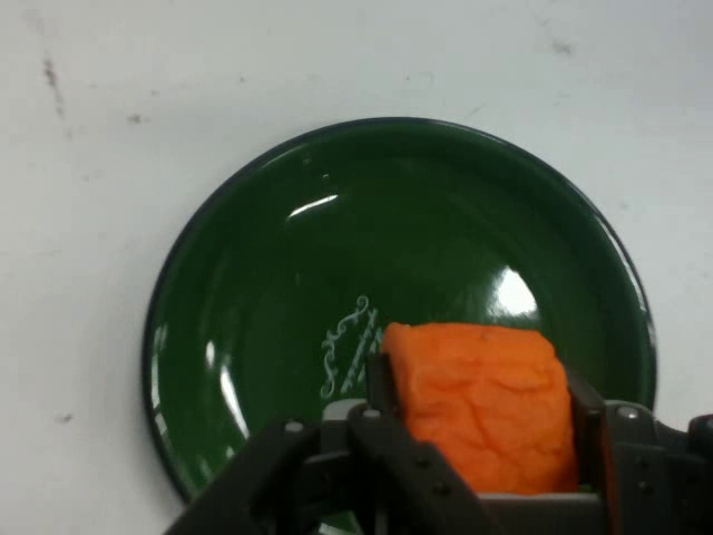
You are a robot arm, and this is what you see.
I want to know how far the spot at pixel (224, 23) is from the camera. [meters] 0.392 m, roughly.
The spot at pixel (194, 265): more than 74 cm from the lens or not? No
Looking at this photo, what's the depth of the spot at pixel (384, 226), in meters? About 0.341 m.
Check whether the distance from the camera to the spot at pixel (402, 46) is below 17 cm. No
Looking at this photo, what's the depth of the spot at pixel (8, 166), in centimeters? Somewhere near 36.5 cm.
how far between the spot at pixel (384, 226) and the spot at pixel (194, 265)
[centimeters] Looks like 9.6 cm.
